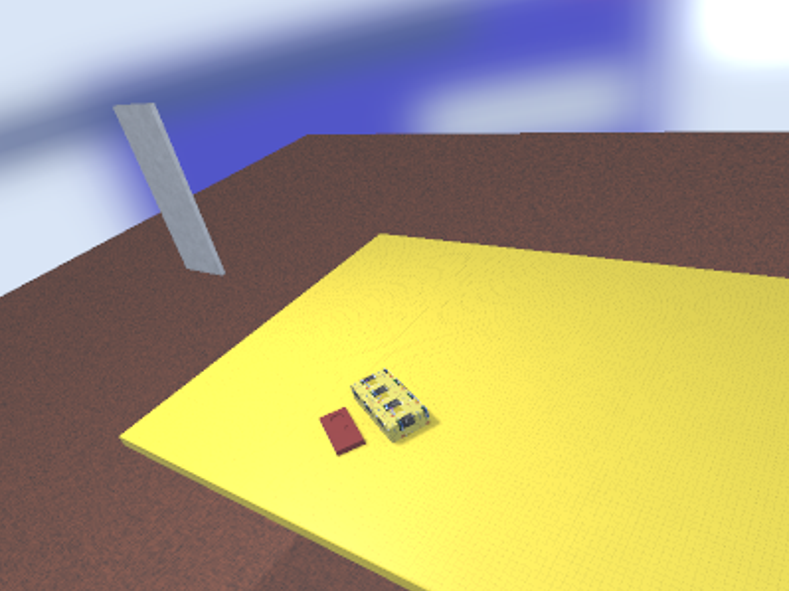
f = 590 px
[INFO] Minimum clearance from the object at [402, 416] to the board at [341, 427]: 2.8 centimetres
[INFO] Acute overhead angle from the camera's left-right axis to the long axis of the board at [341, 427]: 67 deg
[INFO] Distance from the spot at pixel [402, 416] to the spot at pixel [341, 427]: 12.9 centimetres
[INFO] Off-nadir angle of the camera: 61 deg
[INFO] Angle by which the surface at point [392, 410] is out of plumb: 90 deg
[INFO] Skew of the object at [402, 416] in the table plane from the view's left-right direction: 61 deg
